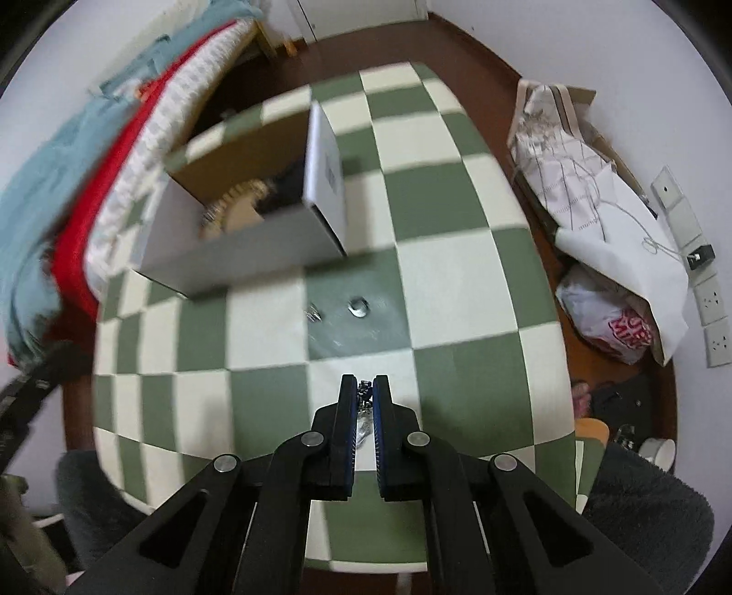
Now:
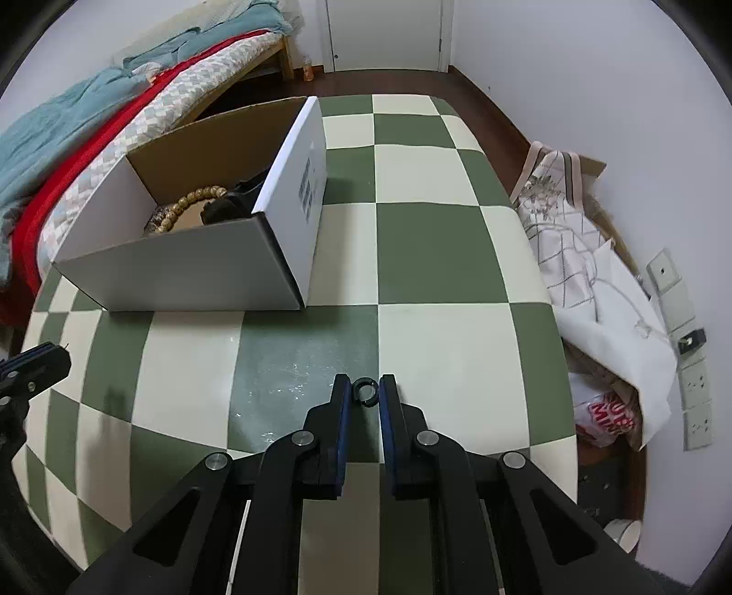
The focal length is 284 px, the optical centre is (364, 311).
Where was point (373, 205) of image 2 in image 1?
[380, 171]
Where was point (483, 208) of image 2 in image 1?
[465, 160]
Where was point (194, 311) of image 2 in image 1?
[264, 275]
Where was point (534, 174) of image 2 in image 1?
[526, 111]
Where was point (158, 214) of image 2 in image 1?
[208, 211]
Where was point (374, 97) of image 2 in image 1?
[362, 77]
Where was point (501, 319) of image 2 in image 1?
[486, 243]
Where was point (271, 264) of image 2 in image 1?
[321, 230]
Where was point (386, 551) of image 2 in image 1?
[427, 417]
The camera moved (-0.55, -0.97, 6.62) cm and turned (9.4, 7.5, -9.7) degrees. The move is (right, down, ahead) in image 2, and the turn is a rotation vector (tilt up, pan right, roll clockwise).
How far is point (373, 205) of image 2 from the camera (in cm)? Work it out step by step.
Same point in image 1: (380, 171)
Lens distortion: too large to triangulate
Depth: about 18.7 cm
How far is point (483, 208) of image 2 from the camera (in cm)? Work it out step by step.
Same point in image 1: (465, 160)
Lens distortion: too large to triangulate
Depth: about 18.3 cm
